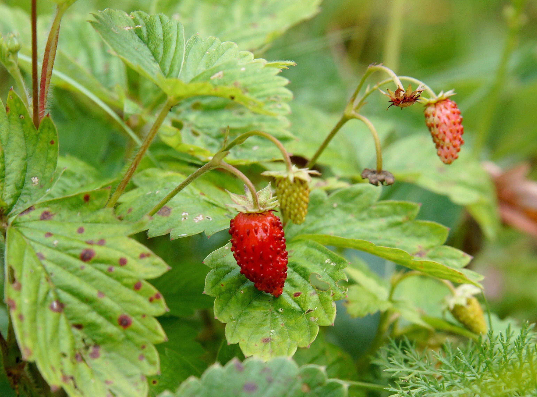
(1) How long is the ripe red strawberry at x=259, y=241, as best you can tell? [cm]
Solution: 2.0 centimeters
(2) How far away does the trifoliate strawberry leaf at x=191, y=60 sit from the point where this was shot? [cm]
Solution: 12.9 centimeters
(3) Set the gripper width for the ripe red strawberry at x=259, y=241: how wide is it? [cm]
Solution: 0.9 centimeters
(4) How far is the ripe red strawberry at x=259, y=241 from me, looking through this camera? [cm]
Solution: 12.1 centimeters
